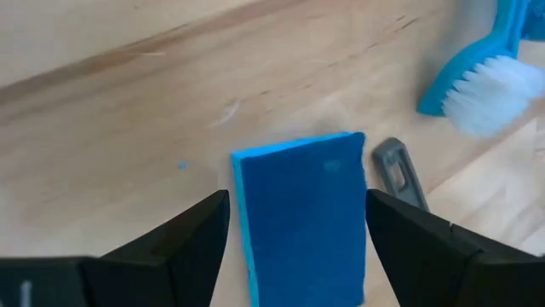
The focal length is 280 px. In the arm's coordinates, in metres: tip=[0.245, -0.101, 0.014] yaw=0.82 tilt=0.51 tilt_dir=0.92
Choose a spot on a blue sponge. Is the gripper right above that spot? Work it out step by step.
Blue sponge: at (300, 178)
Going straight down, the gripper lands at: (288, 195)
Gap right in the picture ≈ 0.006 m
Gap up in the picture ≈ 0.007 m
Picture right, in the arm's axes = (cos(yaw), sin(yaw)) = (cos(0.82), sin(0.82)) = (0.682, 0.731)
Picture up, in the arm's axes = (-sin(yaw), cos(yaw)) = (-0.731, 0.682)
Move = gap right × picture right + gap up × picture up = 0.006 × (0.682, 0.731) + 0.007 × (-0.731, 0.682) = (-0.001, 0.009) m
New position = tip + move = (0.245, -0.101) + (-0.001, 0.009) = (0.244, -0.092) m
Distance to move = √((-0.001)² + 0.009²) = 0.009 m
Lined up (within 0.02 m)? 0.009 < 0.02, so yes
